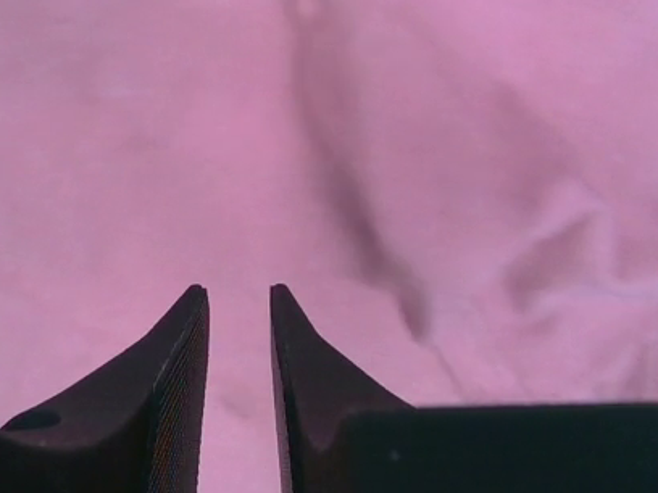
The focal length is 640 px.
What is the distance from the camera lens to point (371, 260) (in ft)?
0.725

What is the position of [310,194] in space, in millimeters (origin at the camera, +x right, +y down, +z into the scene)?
(-6, -17, 208)

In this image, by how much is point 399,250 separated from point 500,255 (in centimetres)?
3.6

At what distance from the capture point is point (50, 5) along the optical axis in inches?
6.75

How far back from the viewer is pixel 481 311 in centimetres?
23.6

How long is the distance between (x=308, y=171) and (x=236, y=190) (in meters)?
0.024

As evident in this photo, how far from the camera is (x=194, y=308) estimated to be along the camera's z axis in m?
0.124

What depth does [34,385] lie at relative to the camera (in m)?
0.225

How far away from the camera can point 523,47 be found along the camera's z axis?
0.197 meters

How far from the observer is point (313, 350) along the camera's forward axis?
4.04 inches

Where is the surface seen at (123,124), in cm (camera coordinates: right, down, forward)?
(-6.3, -3.7, 18.9)

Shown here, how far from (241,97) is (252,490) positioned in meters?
0.159

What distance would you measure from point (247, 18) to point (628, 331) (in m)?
0.178

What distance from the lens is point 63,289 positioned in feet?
0.689

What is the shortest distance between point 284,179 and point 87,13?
0.254 feet

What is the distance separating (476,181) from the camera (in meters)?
0.214

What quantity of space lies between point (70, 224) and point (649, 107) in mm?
190

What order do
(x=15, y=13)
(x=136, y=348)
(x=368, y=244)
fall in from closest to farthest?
1. (x=136, y=348)
2. (x=15, y=13)
3. (x=368, y=244)

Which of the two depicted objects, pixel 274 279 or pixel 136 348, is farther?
pixel 274 279

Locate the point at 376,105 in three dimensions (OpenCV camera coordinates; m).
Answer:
(0.014, -0.044, 0.198)

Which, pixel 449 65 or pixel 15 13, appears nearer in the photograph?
pixel 15 13

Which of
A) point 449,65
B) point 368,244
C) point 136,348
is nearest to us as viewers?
point 136,348

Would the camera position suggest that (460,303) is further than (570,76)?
Yes
